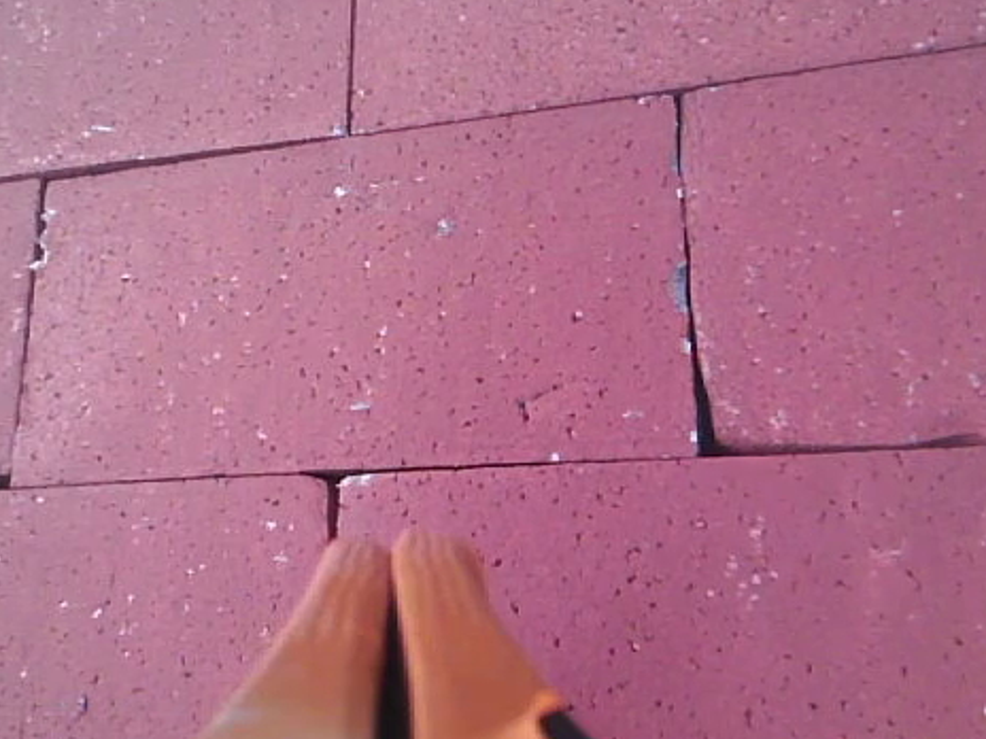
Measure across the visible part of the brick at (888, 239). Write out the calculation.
Real size ≈ 11.5 cm
Edges: (882, 65), (896, 444)
Size in the image = √((896 − 882)² + (444 − 65)²) = 379 px
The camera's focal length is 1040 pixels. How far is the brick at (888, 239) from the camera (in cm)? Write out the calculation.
Depth = focal length × real size / size in the image = 1040 × 11.5 / 379 = 31.6 cm
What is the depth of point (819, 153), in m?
0.317
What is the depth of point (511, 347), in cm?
33.1
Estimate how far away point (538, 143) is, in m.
0.347
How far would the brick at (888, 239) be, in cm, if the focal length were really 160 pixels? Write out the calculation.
Depth = focal length × real size / size in the image = 160 × 11.5 / 379 = 4.9 cm
